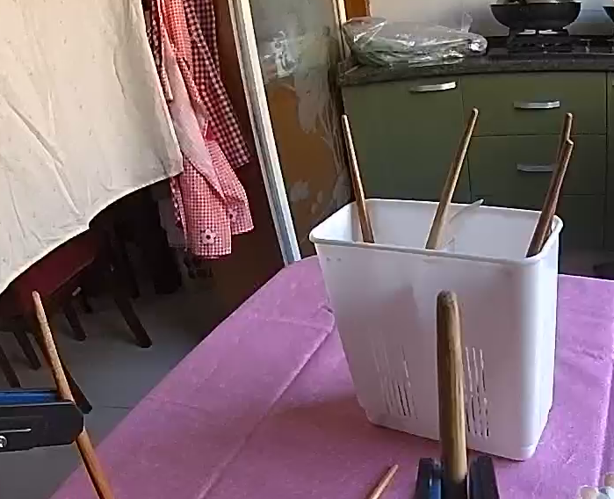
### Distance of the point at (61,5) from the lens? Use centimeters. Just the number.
108.1

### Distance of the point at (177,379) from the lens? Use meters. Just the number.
0.514

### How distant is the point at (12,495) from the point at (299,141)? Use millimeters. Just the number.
1447

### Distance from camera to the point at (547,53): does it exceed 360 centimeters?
Nope

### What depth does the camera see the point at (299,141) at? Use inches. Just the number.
61.6

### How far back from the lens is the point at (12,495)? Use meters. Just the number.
1.475

